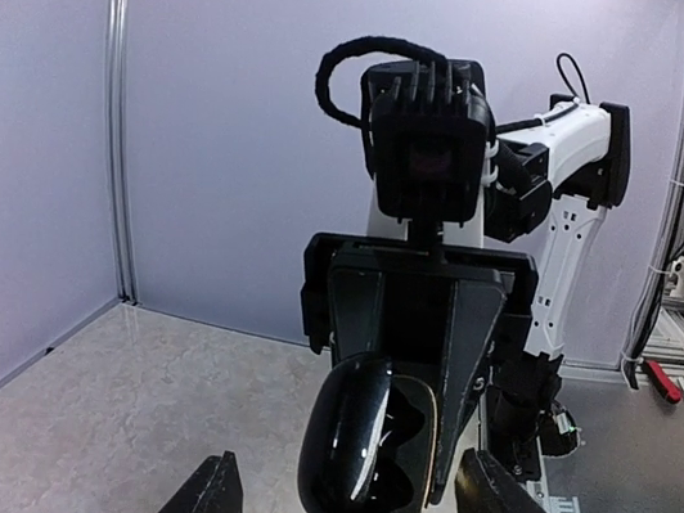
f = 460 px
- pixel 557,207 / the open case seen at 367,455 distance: 45.2 cm
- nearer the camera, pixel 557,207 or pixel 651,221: pixel 557,207
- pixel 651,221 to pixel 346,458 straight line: 75.3 cm
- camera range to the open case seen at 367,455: 10.3 cm
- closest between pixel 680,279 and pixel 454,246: pixel 454,246
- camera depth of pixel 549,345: 49.2 cm
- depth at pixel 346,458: 10.1 cm
